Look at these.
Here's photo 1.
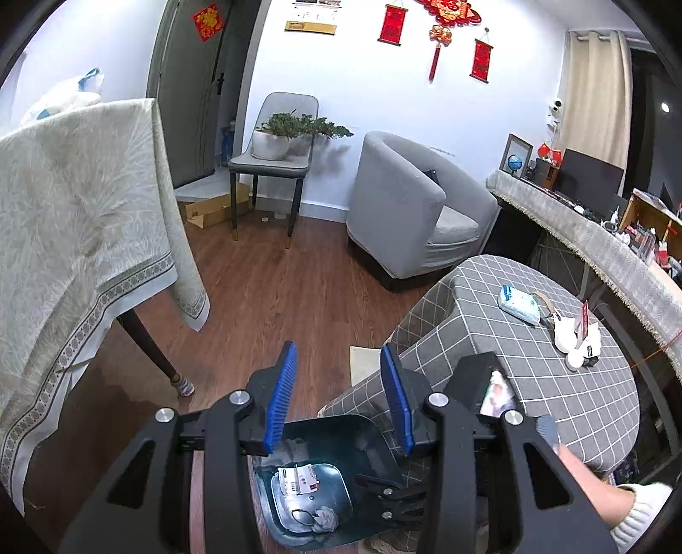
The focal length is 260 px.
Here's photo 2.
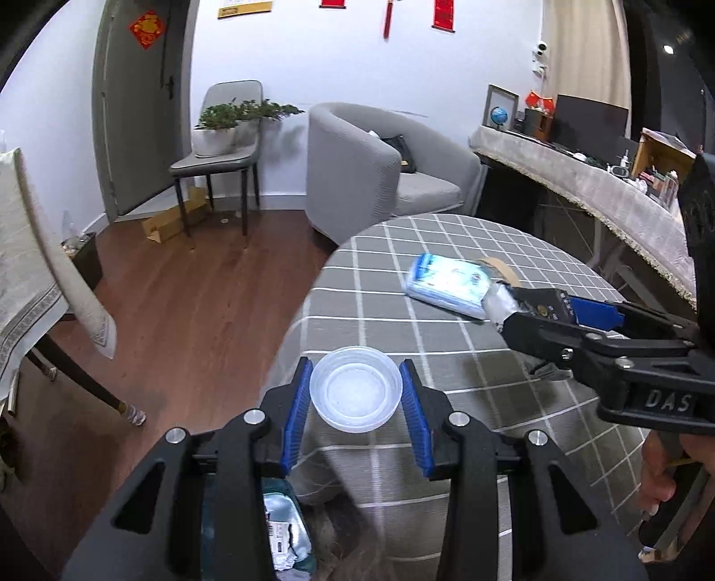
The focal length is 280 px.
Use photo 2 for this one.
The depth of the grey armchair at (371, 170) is 0.807 m.
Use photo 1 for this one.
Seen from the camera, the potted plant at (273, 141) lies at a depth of 1.149 m.
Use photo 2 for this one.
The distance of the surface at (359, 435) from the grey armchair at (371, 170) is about 0.825 m.
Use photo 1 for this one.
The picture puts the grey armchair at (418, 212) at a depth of 0.965 m.
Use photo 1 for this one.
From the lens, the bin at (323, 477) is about 0.517 m away.
